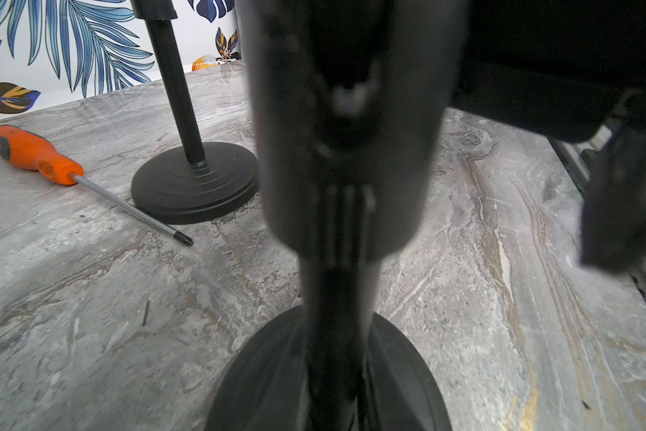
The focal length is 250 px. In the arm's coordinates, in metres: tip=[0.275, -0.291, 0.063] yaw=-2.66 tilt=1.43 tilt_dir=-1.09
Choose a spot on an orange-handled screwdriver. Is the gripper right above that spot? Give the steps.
Orange-handled screwdriver: pixel (57, 169)
Going straight down, the gripper lands at: (331, 397)
Offset right in the image ≈ -0.245 m
Offset up in the image ≈ 0.143 m
Image right, in the arm's axes = (cos(yaw), sin(yaw)) = (cos(-2.66), sin(-2.66)) = (-0.886, -0.463)
Image up, in the arm's axes = (-sin(yaw), cos(yaw)) = (0.463, -0.886)
Move = offset right × image right + offset up × image up = -0.245 × (-0.886, -0.463) + 0.143 × (0.463, -0.886) = (0.283, -0.013) m
Goal = tip + move = (0.275, -0.291) + (0.283, -0.013) = (0.558, -0.304) m
Length of the move = √(0.283² + (-0.013)²) = 0.283 m
Lined up (within 0.02 m)? 0.283 ≥ 0.02, so no
